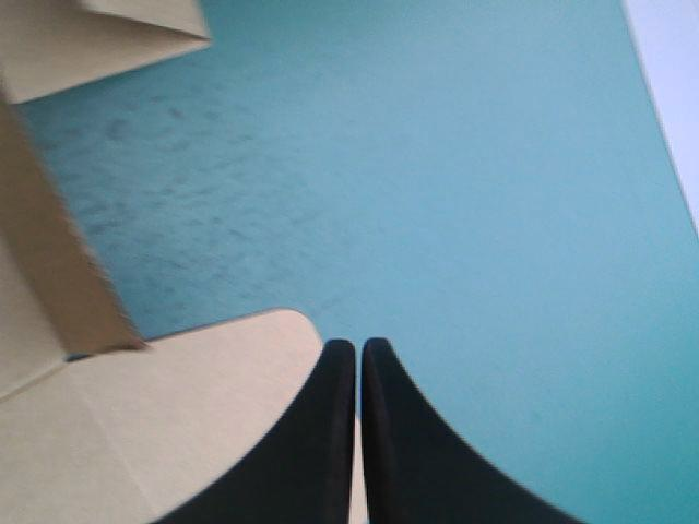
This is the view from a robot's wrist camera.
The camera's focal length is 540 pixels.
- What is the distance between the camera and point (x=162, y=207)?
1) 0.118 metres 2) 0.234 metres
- 2)
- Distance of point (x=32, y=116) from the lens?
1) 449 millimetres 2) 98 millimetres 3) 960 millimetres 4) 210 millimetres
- 4)
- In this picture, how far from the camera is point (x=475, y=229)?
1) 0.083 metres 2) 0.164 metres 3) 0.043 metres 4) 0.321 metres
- 4)
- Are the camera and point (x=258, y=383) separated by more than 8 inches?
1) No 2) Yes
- 2)
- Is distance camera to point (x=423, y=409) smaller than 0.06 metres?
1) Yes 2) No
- 2)
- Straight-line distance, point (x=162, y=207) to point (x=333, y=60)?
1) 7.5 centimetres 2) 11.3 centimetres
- 2)
